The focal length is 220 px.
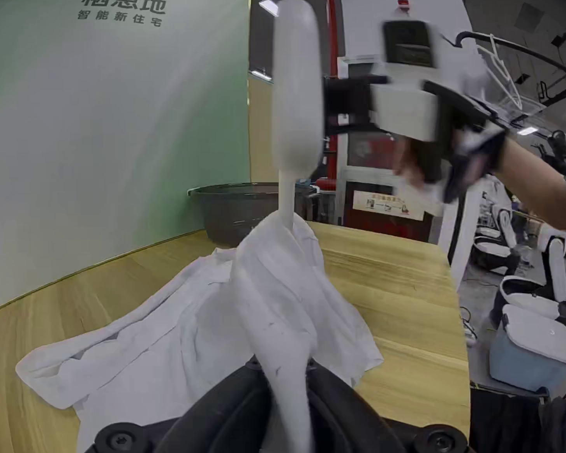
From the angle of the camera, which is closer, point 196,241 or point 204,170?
point 196,241

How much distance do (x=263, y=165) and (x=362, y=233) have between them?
548 mm

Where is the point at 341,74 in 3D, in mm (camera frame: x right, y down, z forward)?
(376, -1000, 1207)

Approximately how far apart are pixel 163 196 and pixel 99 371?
551mm

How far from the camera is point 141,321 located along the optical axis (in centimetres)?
26.0

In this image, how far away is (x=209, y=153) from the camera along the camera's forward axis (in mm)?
742

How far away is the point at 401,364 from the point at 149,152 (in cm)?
74.6

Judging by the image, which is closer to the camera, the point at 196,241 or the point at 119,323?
the point at 119,323

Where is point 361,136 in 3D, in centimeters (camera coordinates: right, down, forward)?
(47.8, -56.0, 125.3)

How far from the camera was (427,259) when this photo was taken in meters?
0.508

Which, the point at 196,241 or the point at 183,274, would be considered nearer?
the point at 183,274

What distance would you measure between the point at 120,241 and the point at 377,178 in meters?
1.306

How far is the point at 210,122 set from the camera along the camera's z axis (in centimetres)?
72.1

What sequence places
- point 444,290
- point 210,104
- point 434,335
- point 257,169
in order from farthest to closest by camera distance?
point 257,169 > point 210,104 > point 444,290 > point 434,335

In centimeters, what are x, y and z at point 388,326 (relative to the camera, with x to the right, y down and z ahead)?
(15.4, 14.0, 27.4)

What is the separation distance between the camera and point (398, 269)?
0.455 m

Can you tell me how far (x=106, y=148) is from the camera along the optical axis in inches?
17.66

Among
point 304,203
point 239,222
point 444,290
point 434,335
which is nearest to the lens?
point 434,335

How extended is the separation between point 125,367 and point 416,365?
345 mm

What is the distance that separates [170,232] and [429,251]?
2.626ft

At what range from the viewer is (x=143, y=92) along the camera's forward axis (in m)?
0.499

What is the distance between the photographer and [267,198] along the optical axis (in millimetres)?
515

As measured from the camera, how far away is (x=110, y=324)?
23.7cm
